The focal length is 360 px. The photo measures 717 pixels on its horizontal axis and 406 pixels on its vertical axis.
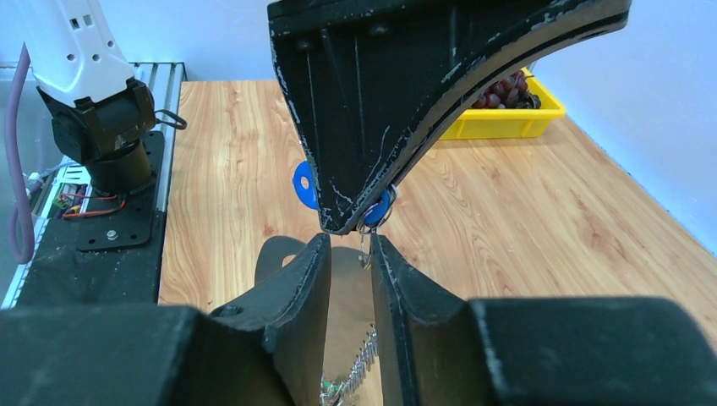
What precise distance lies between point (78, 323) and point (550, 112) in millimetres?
666

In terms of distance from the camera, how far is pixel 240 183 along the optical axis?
481 millimetres

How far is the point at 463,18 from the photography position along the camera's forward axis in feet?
0.297

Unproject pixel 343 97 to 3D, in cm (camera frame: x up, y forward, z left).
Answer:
(3.4, 11.9, 0.4)

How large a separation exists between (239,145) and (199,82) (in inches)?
7.52

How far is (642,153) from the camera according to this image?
606 mm

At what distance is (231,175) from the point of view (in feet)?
1.604

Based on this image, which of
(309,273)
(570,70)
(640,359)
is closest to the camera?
(640,359)

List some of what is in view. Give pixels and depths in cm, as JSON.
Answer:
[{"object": "blue key", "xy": [378, 208], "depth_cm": 14.2}]

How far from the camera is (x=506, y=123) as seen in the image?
59.1 cm

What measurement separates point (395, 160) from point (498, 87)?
52.8 centimetres

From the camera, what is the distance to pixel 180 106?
57.7 centimetres

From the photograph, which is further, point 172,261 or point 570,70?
point 570,70

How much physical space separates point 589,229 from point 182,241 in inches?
20.99

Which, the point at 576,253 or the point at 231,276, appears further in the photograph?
the point at 576,253

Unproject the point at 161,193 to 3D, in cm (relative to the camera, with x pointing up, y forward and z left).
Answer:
(1.0, 45.1, 24.1)

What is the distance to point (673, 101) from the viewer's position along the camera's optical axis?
555 millimetres

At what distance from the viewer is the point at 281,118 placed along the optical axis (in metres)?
0.587
